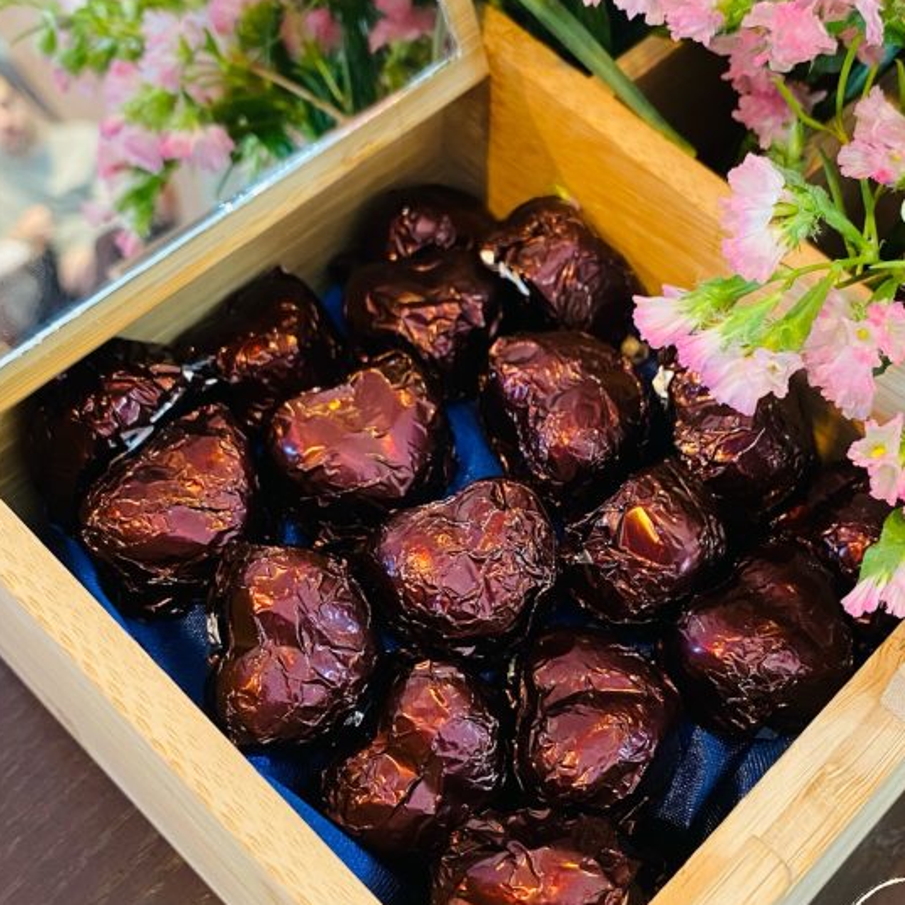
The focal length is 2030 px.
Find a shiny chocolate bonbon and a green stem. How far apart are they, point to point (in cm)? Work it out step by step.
Shiny chocolate bonbon: pixel (172, 511), depth: about 36.6 cm
Green stem: pixel (551, 16), depth: about 40.1 cm
Offset in the image plane: about 11.8 cm
Depth offset = 40.1 - 36.6 = 3.5 cm
Distance = sqrt(offset in the image plane^2 + depth offset^2) = sqrt(11.8^2 + 3.5^2) = 12.3 cm
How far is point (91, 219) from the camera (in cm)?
39.1
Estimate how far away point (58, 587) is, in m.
0.347
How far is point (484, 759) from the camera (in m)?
0.353
